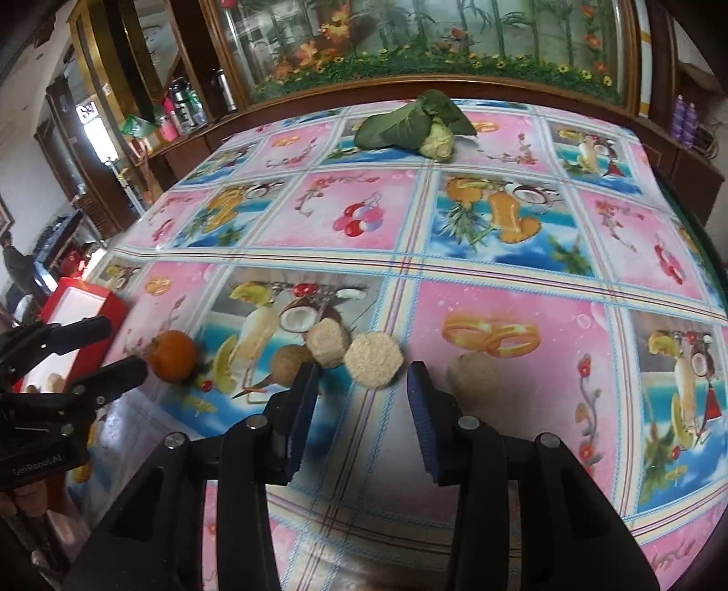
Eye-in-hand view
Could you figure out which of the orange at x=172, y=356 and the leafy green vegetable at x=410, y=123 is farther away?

The more distant is the leafy green vegetable.

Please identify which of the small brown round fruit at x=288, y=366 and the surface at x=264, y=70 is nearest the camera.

the small brown round fruit at x=288, y=366

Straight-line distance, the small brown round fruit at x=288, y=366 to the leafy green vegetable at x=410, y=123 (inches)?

Roughly 10.6 inches.

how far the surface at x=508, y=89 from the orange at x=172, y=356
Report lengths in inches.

approx 46.8 inches

